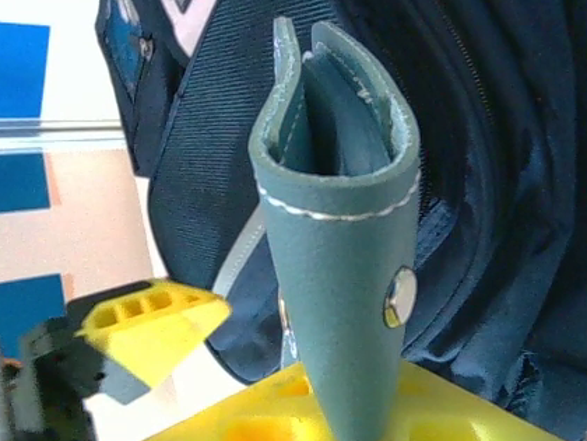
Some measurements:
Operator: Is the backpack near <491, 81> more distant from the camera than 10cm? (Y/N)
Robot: Y
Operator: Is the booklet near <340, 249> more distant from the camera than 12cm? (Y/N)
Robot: N
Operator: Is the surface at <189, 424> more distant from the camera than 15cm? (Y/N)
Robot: N
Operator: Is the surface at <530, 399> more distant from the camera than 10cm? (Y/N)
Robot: Y
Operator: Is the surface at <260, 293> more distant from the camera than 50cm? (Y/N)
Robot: N
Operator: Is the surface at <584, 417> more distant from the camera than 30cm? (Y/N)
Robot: N
